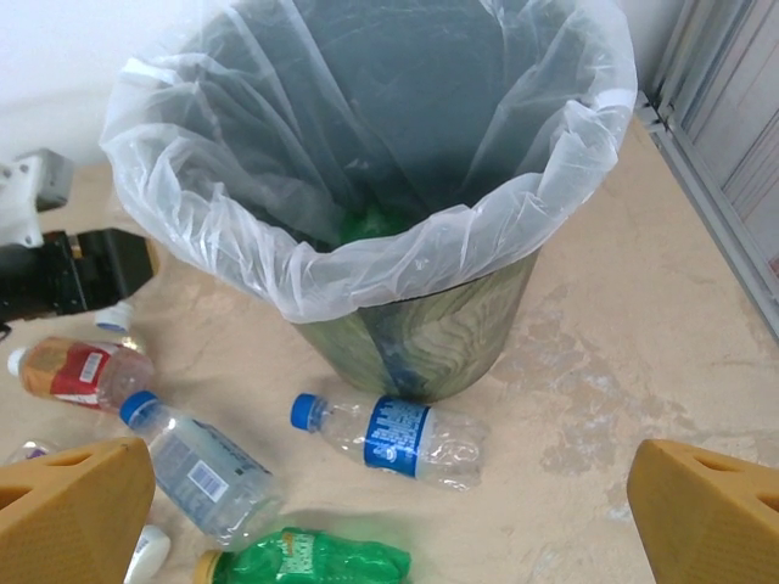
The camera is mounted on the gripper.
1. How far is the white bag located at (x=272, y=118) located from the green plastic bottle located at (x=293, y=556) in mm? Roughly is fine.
317 mm
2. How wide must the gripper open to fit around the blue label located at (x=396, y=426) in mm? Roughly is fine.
40 mm
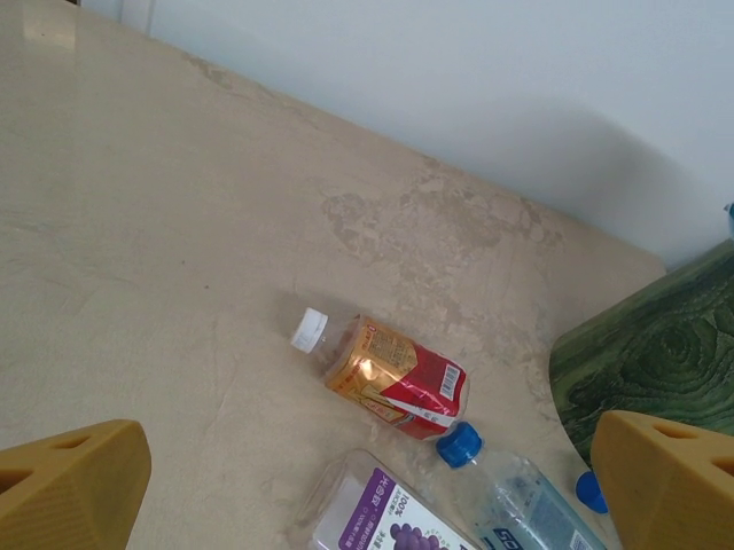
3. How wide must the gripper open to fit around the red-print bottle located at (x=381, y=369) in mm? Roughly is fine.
57 mm
